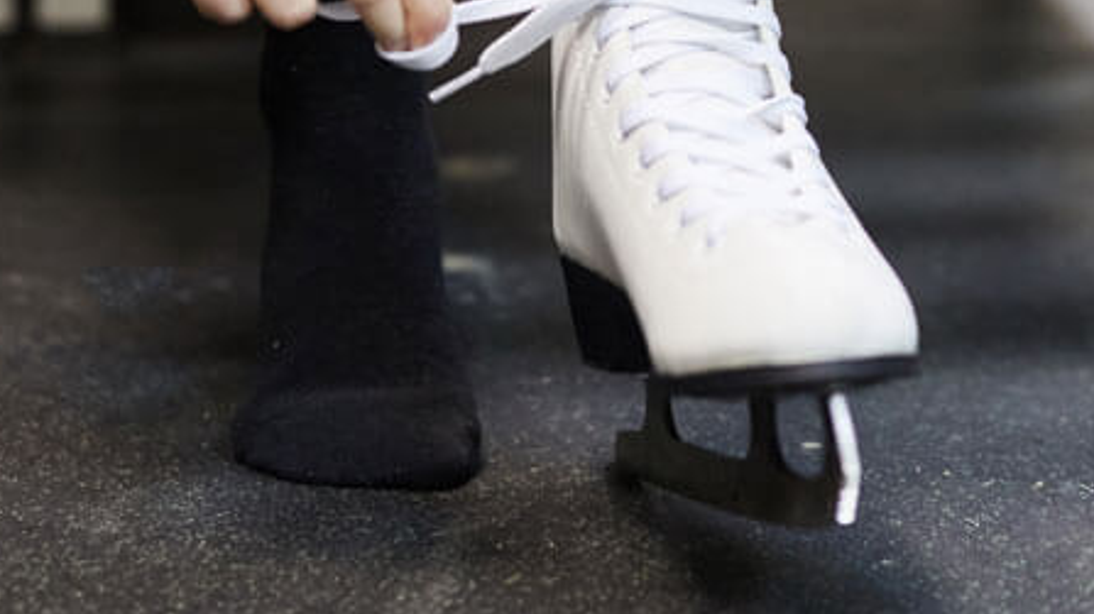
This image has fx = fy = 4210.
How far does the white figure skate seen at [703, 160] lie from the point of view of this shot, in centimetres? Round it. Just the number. 143
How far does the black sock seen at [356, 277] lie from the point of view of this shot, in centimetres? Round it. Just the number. 155
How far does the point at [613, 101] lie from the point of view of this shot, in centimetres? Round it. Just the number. 146
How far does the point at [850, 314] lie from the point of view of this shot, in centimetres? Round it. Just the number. 138
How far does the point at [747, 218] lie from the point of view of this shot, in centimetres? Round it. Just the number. 140
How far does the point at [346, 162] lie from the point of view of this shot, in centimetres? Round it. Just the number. 156
